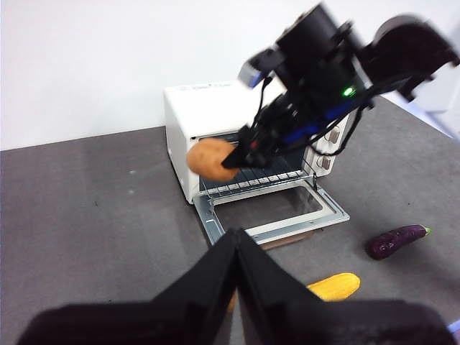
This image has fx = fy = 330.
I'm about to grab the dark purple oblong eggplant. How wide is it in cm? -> 3.4 cm
